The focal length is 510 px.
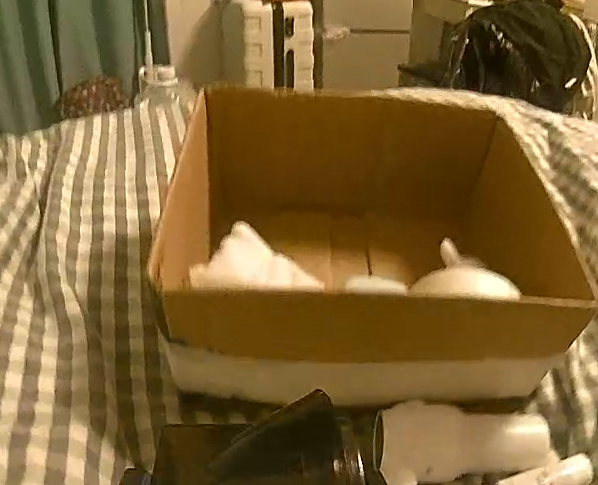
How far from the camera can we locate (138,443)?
0.253 metres

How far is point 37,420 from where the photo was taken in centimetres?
21.3

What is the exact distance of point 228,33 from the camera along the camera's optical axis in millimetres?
1950

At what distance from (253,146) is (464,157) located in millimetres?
161

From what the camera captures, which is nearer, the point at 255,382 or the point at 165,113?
the point at 255,382

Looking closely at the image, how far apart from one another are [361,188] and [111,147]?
0.250 meters

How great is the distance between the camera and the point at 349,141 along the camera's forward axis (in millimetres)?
376

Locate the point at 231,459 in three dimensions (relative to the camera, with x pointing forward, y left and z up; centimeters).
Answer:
(10.5, 1.5, -4.8)

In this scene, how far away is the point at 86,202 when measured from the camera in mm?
393

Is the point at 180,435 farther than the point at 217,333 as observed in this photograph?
No

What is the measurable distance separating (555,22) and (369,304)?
4.886 ft

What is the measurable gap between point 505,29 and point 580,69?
25.2 cm

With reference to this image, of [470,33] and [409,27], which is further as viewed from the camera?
[409,27]

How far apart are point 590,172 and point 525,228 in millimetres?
204

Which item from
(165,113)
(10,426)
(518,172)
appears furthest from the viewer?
(165,113)

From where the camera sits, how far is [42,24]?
6.199 ft

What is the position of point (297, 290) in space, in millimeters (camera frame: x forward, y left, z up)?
(212, 1, -20)

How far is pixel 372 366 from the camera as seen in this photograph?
24.5cm

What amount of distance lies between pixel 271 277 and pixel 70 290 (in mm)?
134

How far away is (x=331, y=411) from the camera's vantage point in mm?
118

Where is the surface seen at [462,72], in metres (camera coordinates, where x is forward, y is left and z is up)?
(1.415, -0.482, 0.520)

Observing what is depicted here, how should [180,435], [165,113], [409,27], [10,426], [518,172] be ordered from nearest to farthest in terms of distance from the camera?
[180,435] < [10,426] < [518,172] < [165,113] < [409,27]

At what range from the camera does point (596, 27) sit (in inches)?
85.48
